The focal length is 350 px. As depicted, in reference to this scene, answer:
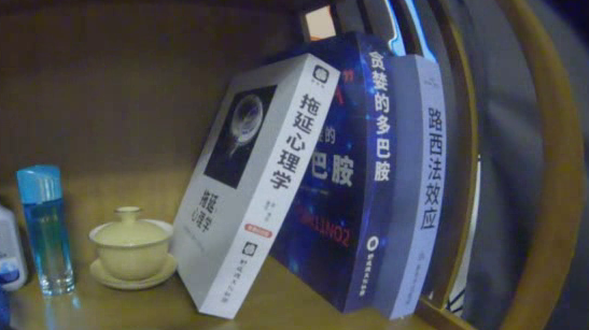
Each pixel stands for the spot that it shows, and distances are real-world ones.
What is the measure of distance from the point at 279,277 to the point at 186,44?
12.78 inches

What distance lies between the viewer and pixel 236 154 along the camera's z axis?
315 mm

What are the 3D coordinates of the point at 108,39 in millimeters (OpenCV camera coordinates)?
(-189, -183, 351)

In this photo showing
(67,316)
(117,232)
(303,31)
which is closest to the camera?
(67,316)

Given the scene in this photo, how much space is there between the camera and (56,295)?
249 mm

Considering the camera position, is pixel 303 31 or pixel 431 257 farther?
pixel 303 31

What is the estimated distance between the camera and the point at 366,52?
274 millimetres

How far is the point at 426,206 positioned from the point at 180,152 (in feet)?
0.909

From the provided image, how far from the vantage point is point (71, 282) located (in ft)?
0.875

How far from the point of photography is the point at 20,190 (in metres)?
0.234

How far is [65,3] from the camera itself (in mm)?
321

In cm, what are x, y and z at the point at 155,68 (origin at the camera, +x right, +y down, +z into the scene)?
(-14.6, -13.7, 38.1)

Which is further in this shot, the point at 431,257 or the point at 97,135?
the point at 97,135

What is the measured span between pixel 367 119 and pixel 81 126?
0.958ft

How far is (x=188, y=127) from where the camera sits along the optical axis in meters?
0.406

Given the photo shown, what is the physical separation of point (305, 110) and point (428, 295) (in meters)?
0.207

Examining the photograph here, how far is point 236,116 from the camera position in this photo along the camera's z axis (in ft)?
1.149
